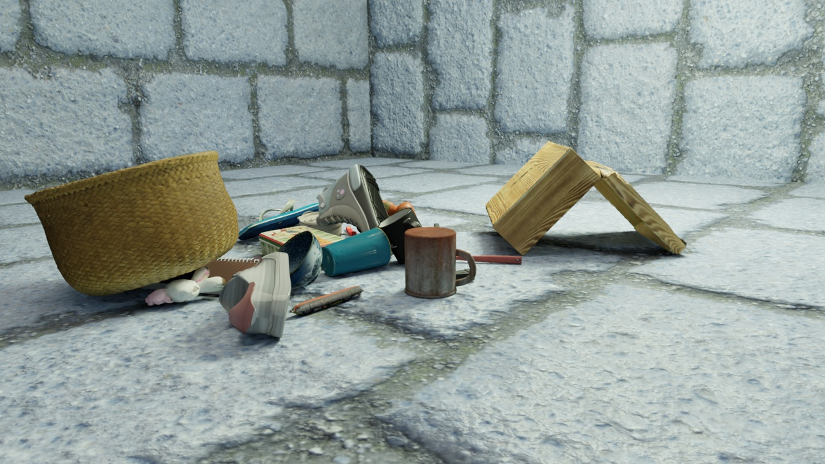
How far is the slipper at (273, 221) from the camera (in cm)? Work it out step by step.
Opposite edges: (238, 234), (318, 210)
Real span across the line of sight ≈ 21.2 cm
Span in the image = √((318 - 238)² + (234 - 210)²) = 84 px
Focal length ≈ 590 px
Depth = focal length × real span / span in the image = 590 × 21.2 / 84 = 148.9 cm
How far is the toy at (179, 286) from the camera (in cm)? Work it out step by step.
Opposite edges: (145, 299), (224, 280)
Real span across the line of sight ≈ 13.4 cm
Span in the image = √((224 - 145)² + (299 - 280)²) = 81 px
Depth = focal length × real span / span in the image = 590 × 13.4 / 81 = 97.6 cm
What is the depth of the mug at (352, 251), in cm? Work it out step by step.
Opposite edges: (321, 266), (389, 243)
Real span across the line of sight ≈ 13.8 cm
Span in the image = √((389 - 321)² + (266 - 243)²) = 72 px
Depth = focal length × real span / span in the image = 590 × 13.8 / 72 = 113.1 cm
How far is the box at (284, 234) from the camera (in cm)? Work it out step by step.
Opposite edges: (261, 249), (344, 238)
Real span across the line of sight ≈ 17.5 cm
Span in the image = √((344 - 261)² + (249 - 238)²) = 84 px
Depth = focal length × real span / span in the image = 590 × 17.5 / 84 = 122.9 cm
